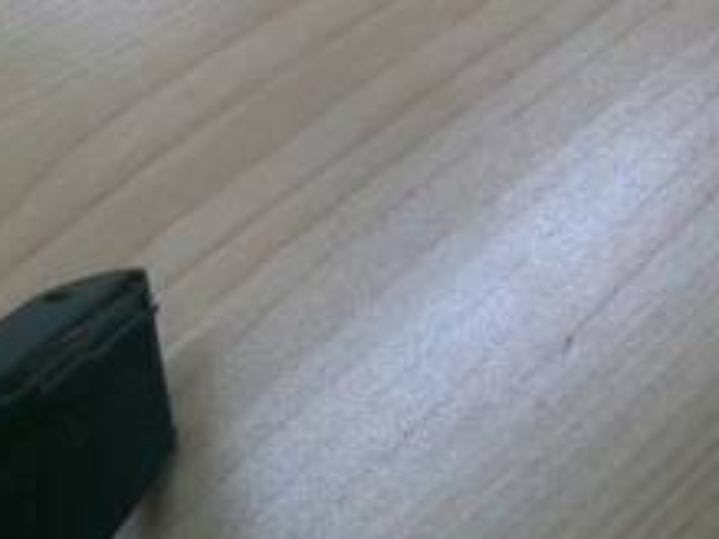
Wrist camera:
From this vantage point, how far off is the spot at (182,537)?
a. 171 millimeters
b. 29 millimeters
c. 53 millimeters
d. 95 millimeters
d
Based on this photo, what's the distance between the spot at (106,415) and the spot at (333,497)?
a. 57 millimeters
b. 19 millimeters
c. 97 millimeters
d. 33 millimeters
d
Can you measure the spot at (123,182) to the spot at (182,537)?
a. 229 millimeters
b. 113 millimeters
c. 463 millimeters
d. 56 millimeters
d
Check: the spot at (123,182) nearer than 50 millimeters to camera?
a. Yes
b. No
b
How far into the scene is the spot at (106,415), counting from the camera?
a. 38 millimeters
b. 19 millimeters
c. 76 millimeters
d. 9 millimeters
c
